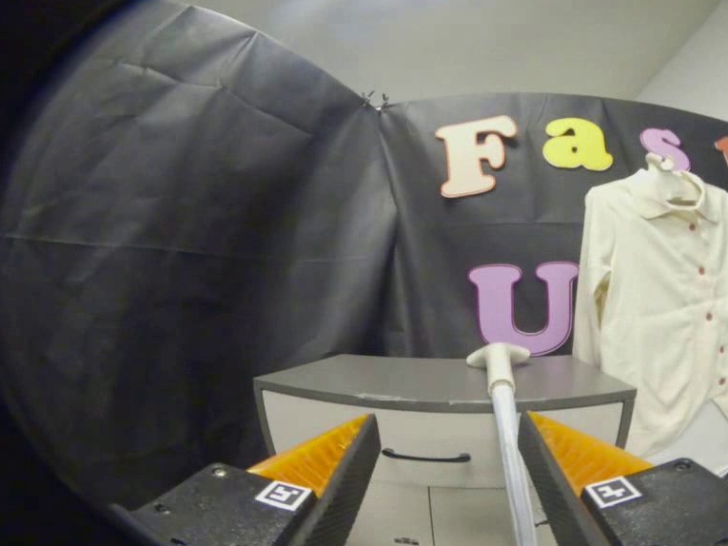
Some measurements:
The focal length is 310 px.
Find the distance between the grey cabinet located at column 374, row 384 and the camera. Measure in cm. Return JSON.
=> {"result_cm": 40.1}
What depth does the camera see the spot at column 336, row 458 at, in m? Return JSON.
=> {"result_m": 0.104}
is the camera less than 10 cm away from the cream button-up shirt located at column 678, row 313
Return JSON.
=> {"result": false}
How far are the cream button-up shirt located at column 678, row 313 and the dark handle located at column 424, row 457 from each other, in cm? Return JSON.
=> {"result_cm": 47.9}
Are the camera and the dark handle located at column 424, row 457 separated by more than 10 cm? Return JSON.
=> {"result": true}
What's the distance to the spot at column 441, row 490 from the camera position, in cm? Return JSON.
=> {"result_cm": 29.4}
